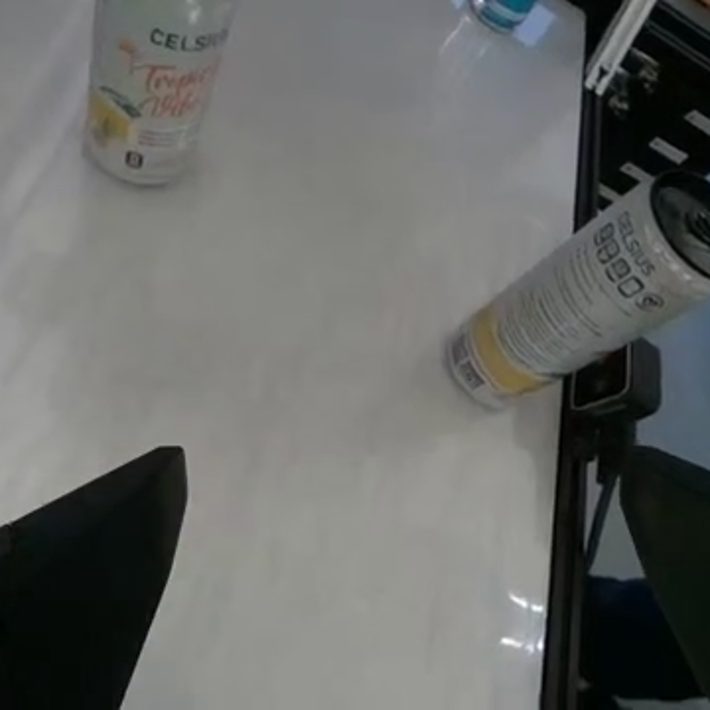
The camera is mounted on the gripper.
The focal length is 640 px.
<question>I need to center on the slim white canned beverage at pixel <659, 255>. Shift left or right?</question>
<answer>right</answer>
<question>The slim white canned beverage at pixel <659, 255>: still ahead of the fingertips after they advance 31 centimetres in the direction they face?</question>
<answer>No</answer>
